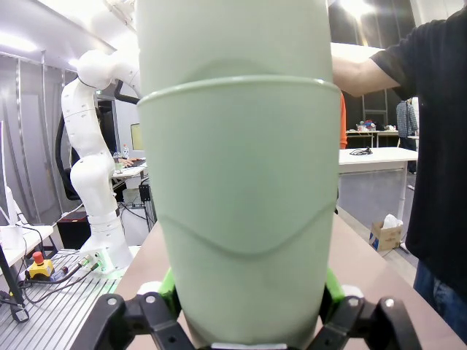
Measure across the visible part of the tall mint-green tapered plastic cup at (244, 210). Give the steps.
Actual span ≈ 5.8 cm
Edge pixels: (156, 208), (332, 212)
Span in pixels = √((332 - 156)² + (212 - 208)²) = 176 px
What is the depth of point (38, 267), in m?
0.709
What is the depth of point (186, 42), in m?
0.064
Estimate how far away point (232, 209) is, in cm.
7.1
